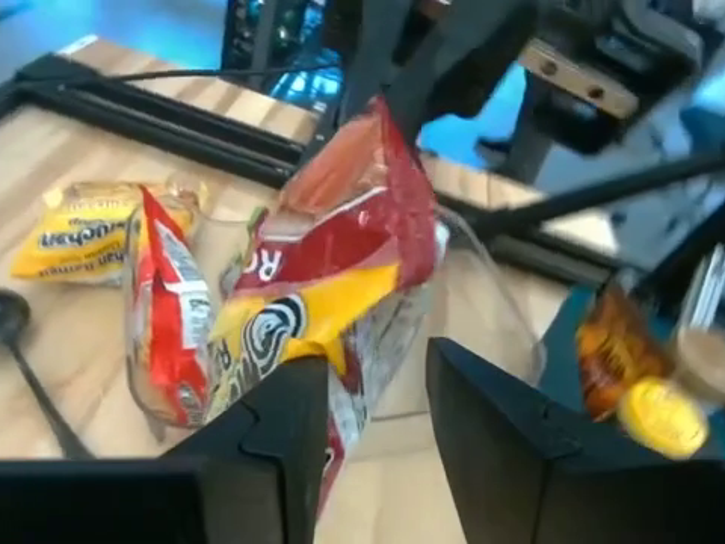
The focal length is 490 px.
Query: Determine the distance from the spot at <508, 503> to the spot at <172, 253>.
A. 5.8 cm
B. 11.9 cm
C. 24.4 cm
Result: C
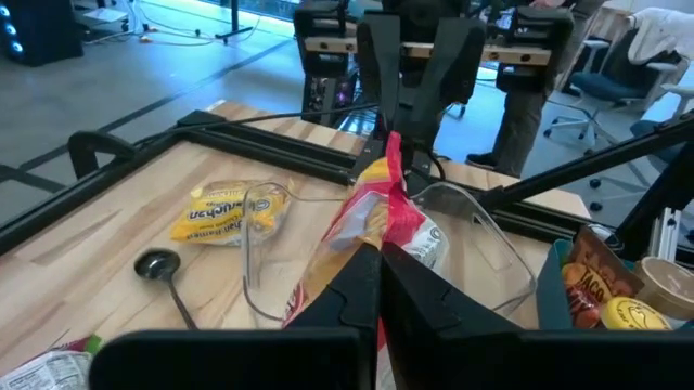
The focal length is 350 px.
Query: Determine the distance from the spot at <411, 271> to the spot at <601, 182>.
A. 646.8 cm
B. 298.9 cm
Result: B
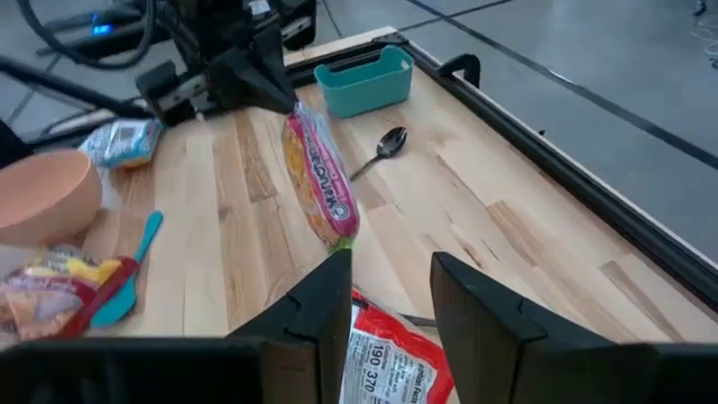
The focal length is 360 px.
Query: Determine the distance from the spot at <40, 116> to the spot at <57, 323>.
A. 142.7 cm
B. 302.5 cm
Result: B
